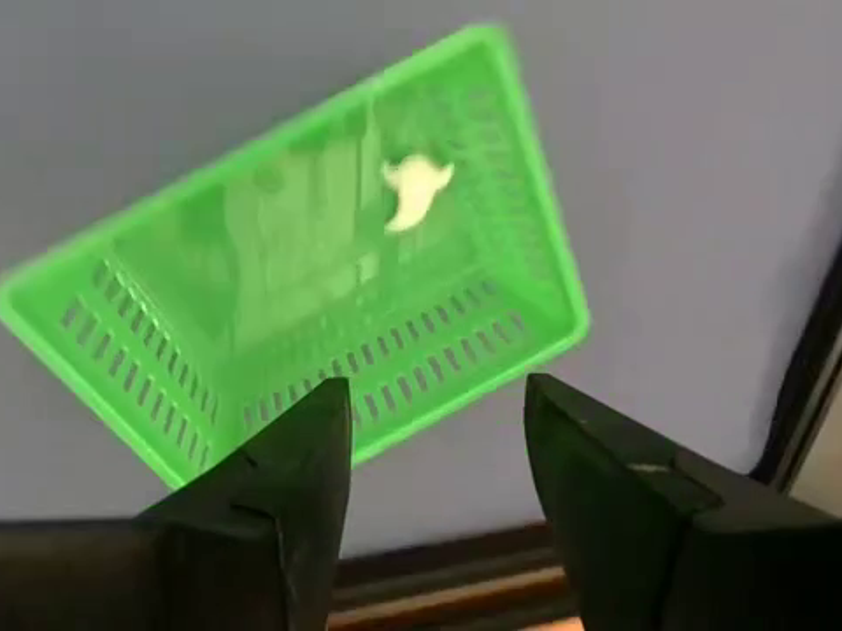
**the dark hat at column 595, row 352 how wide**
No dark hat in view, so I can't say.

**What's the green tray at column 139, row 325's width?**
About 15.0 cm, judging by the image.

